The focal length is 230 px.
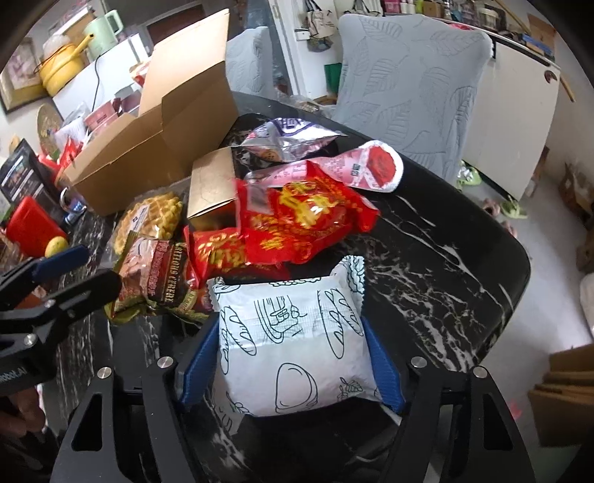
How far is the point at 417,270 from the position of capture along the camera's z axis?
141 mm

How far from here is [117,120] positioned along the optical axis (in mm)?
314

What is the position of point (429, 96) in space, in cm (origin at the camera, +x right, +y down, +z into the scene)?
(31.0, -35.6, 35.6)

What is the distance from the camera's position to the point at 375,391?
84 millimetres

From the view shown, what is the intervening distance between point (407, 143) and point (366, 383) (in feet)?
1.791

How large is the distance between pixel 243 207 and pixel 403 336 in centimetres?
13.1

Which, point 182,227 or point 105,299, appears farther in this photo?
point 182,227

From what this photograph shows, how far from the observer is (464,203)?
0.536 feet

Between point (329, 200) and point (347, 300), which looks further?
point (329, 200)

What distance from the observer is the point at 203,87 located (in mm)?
237

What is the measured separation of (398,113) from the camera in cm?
43.8

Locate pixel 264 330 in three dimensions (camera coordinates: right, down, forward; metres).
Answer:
(-0.012, 0.031, 0.090)

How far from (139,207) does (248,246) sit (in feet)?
0.568

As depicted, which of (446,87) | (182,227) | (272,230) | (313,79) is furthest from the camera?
(313,79)

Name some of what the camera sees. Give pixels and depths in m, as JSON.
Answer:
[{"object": "black table", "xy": [438, 267], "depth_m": 0.138}, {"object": "white bread bag", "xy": [293, 342], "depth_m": 0.086}, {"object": "cardboard box", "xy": [156, 148], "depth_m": 0.198}, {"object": "red snack bags", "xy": [304, 219], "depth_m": 0.142}]

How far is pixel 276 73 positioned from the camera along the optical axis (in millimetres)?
1630

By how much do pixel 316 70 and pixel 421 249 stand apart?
2.230m

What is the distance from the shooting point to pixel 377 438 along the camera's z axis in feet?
0.294
